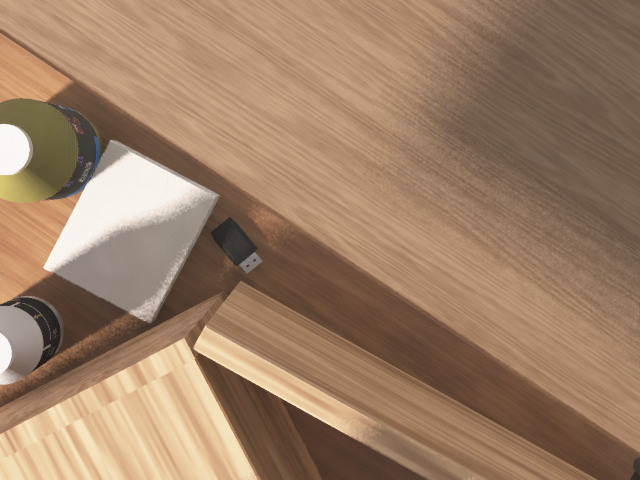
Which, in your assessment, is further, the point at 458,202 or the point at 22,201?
the point at 458,202

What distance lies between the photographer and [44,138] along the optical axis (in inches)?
43.18

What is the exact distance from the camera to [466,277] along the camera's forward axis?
207.0 centimetres

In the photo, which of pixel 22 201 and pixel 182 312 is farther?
pixel 182 312

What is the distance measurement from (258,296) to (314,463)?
13.1 cm

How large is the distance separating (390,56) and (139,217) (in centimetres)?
87.7

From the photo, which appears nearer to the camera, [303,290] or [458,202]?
[303,290]

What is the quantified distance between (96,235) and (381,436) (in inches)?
15.03

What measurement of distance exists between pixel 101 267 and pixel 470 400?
27.4cm

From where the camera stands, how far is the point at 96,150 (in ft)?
4.040

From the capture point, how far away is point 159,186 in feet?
4.033

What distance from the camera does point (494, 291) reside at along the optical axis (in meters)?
2.071

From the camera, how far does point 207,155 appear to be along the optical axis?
2066 millimetres

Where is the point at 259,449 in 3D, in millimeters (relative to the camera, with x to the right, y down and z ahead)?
(-36, 126, 1087)

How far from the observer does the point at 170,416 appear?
91.2 centimetres

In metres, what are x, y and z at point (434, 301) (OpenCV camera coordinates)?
(0.131, 0.071, 2.072)

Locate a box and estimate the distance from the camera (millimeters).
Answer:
(131, 231), 1231 millimeters

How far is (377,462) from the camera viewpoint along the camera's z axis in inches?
50.10
